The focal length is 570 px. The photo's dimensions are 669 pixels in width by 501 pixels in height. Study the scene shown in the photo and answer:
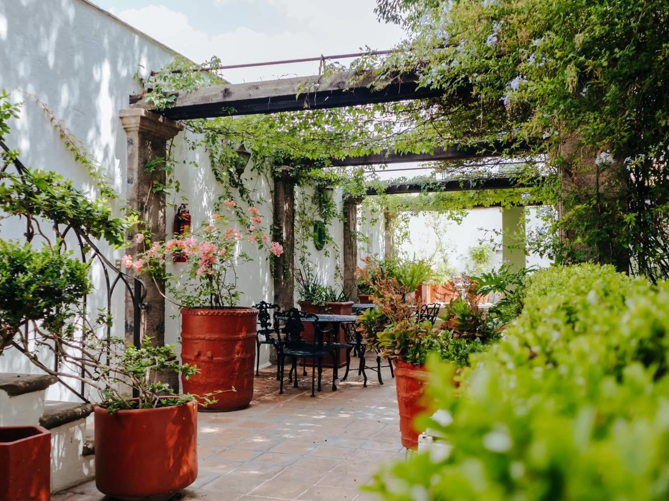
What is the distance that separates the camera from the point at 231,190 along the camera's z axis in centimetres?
700

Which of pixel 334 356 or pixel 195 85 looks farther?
pixel 334 356

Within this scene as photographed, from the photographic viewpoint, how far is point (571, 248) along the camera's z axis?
3.97 meters

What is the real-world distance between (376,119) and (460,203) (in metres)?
4.98

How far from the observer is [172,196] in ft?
19.0

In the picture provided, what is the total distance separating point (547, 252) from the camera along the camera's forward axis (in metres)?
4.54

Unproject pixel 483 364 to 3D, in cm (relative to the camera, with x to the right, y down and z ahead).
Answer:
(26, 20, 100)

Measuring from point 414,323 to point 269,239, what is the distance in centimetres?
413

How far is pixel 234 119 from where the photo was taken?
594cm

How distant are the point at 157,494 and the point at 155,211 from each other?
298cm

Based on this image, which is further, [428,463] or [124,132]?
[124,132]

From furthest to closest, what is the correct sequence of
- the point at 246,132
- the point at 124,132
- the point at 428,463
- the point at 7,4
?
the point at 246,132 → the point at 124,132 → the point at 7,4 → the point at 428,463

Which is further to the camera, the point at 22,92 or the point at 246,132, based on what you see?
the point at 246,132

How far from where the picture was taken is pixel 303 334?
26.8 ft

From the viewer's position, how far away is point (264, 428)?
470 centimetres

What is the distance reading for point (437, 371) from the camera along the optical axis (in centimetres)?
62

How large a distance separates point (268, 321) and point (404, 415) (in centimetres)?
409

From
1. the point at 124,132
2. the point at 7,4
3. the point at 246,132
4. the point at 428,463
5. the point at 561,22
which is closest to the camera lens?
the point at 428,463

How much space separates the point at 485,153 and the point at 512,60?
10.7 ft

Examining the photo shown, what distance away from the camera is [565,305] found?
1469mm

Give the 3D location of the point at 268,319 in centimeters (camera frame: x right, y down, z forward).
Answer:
(-82, 85, 704)

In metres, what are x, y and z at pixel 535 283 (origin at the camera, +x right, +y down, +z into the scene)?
(1.09, 0.18, 3.08)

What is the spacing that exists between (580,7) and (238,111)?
312 centimetres
